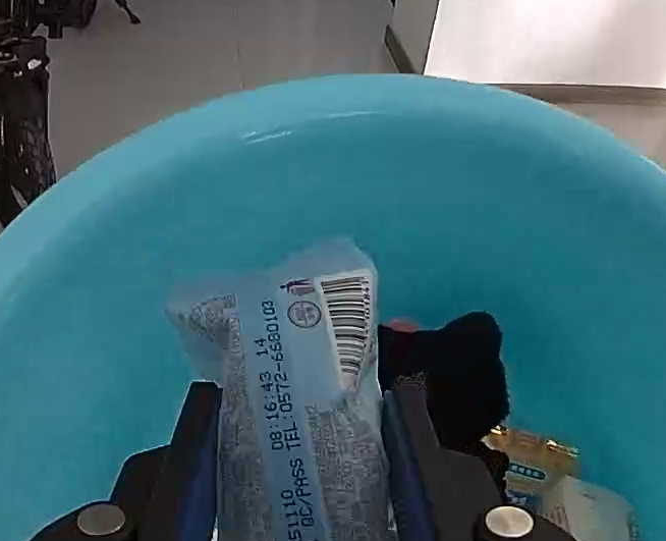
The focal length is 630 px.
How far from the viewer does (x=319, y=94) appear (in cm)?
19.5

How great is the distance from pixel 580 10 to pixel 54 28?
4.547 ft

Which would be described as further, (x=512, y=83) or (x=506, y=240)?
(x=512, y=83)

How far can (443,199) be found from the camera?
0.220 meters

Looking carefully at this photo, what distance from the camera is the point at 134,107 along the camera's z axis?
5.042 feet

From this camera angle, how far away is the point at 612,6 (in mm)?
1470

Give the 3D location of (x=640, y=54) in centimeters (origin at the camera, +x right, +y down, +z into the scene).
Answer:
(92.1, -62.8, 162.3)

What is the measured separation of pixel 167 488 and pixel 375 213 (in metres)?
0.150

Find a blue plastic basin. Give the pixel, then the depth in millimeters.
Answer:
(509, 202), 217 millimeters

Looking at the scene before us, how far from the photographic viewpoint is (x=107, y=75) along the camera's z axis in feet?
5.292

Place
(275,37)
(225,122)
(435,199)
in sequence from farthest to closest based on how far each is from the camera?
(275,37), (435,199), (225,122)

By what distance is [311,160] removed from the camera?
0.202 metres

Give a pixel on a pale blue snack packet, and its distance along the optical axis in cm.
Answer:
(293, 419), 10.0 cm

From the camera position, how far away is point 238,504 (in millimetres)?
101

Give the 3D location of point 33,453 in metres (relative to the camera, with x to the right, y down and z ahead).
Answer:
(-0.090, 0.057, 0.169)

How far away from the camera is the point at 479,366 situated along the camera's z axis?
229 millimetres

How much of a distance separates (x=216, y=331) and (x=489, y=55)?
5.321 feet

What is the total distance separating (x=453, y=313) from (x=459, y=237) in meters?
0.038

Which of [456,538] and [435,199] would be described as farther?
[435,199]
